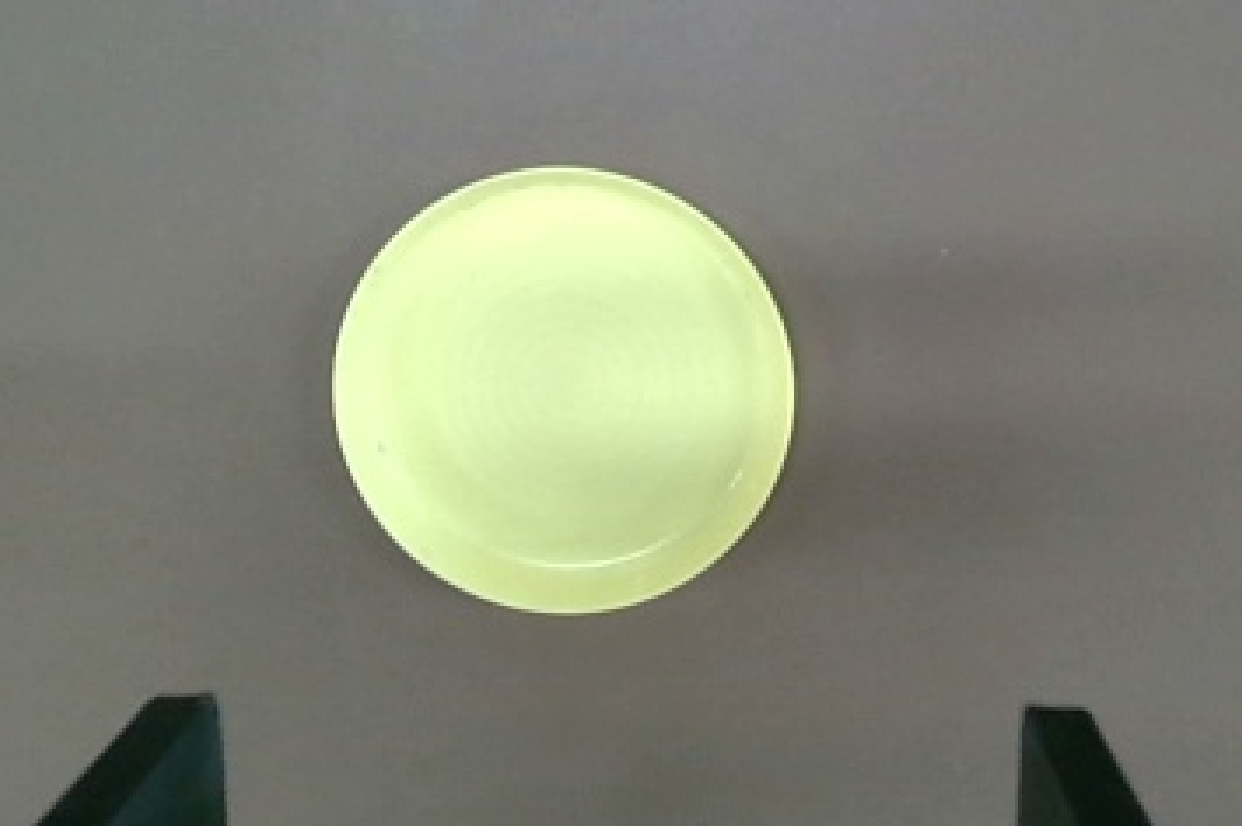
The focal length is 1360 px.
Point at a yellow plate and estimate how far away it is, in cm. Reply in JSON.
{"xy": [561, 358], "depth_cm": 55.6}
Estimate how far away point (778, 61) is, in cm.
54.4
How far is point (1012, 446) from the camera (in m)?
0.569
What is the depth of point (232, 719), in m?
0.584
